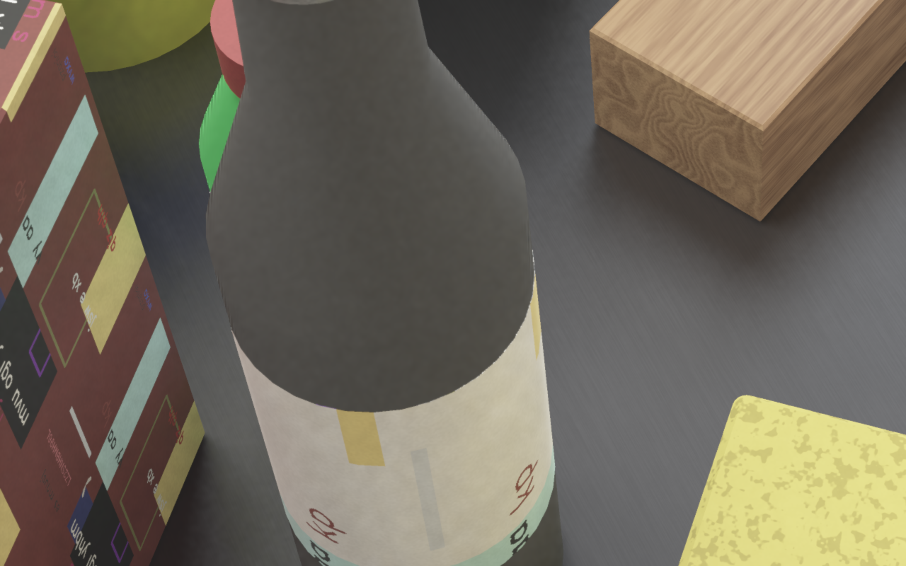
> Estimate depth: the spot at pixel <69, 123>. Roughly is fine.
approximately 475 mm
> Range to the spot at pixel <599, 31>? Roughly is fine.
approximately 602 mm
> What's the distance between the spot at pixel <69, 123> and the spot at pixel <822, 83>? Roughly is fine.
approximately 205 mm
> If I drew a straight line from the spot at pixel <599, 31> to the spot at pixel <889, 180>, how long would it be? Roughly is fine.
approximately 83 mm
> Say how far the spot at pixel <827, 56> is from the spot at pixel <715, 158>. Roughly is fine.
approximately 38 mm
> Has the spot at pixel <827, 56> got more than 1000 mm of space between it and the camera? (Y/N)
N
> The spot at pixel <226, 405>: less than 750 mm from camera? (Y/N)
Y
